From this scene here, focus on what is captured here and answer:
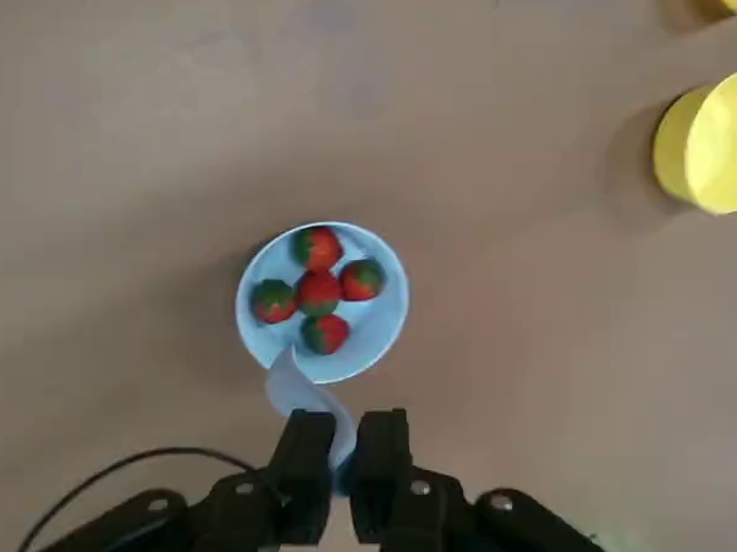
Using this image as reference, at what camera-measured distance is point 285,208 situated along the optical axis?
349 millimetres

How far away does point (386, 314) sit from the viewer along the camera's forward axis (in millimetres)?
358

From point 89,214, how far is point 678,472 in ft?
2.298

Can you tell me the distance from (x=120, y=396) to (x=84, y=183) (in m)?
0.155

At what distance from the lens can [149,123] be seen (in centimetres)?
30.8

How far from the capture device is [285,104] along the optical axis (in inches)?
12.96

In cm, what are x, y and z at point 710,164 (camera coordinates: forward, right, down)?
(44.5, 32.9, -10.8)

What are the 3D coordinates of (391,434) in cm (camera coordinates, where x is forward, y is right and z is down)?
(13.2, 0.7, 4.4)

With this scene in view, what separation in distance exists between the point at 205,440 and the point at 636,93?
1.546 feet

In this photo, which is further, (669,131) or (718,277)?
(718,277)

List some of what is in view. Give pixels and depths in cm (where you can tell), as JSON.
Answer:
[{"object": "blue bowl", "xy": [383, 336], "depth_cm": 35.5}, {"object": "pale spoon", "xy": [298, 390]}]

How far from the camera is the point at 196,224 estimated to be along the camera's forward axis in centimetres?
33.3

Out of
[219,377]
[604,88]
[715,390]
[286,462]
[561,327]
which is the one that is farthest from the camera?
[715,390]

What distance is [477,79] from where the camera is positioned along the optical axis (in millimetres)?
365

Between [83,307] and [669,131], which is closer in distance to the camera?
[83,307]

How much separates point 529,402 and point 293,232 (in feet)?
0.987

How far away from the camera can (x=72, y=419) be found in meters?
0.345

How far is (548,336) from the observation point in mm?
456
